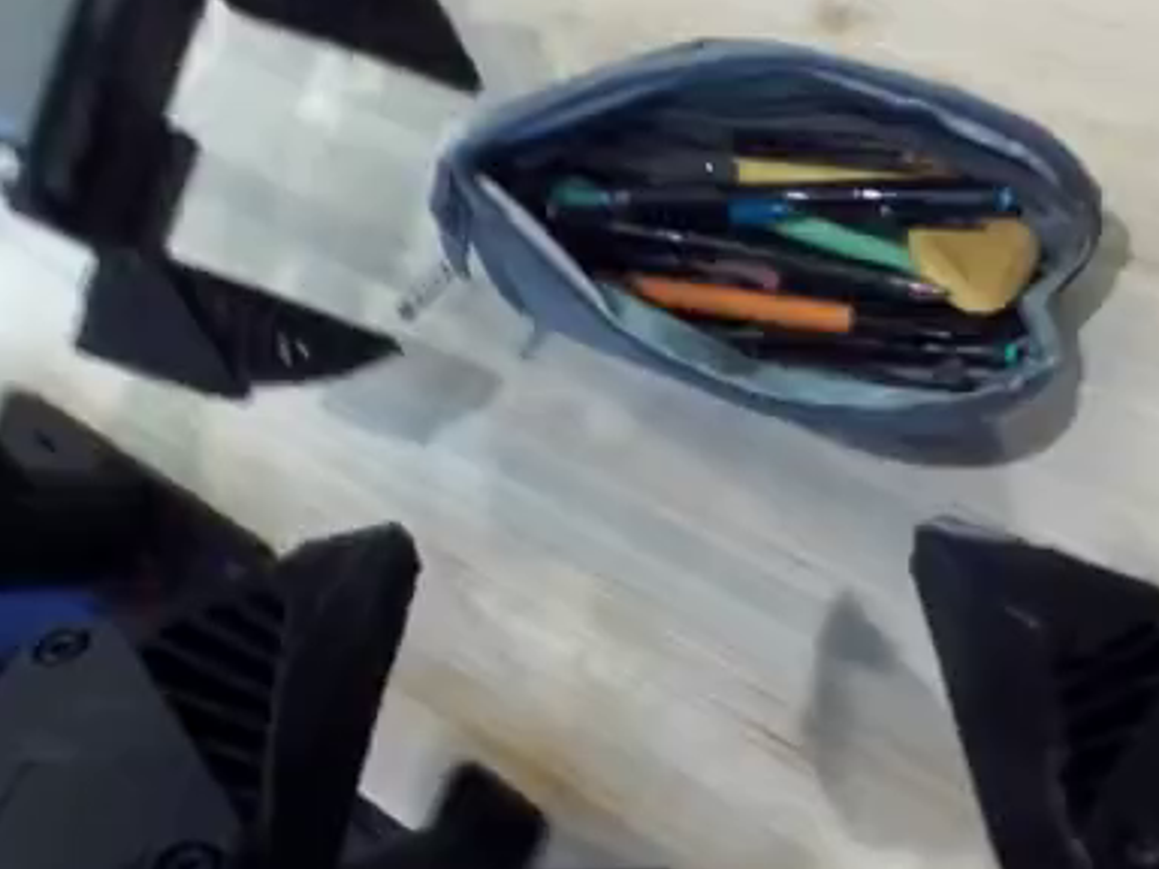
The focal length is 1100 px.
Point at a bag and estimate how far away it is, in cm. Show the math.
Location: (713, 79)
Edges: (474, 126), (1051, 312)
Size in pixels = √((1051 - 474)² + (312 - 126)²) = 606 px
Actual size ≈ 19.2 cm
Depth = focal length × actual size / size in pixels = 1100 × 19.2 / 606 = 34.9 cm
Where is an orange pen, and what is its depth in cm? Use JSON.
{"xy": [801, 312], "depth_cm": 37.0}
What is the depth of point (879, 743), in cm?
38.4
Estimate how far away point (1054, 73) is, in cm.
37.8
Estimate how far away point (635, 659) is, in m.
0.425
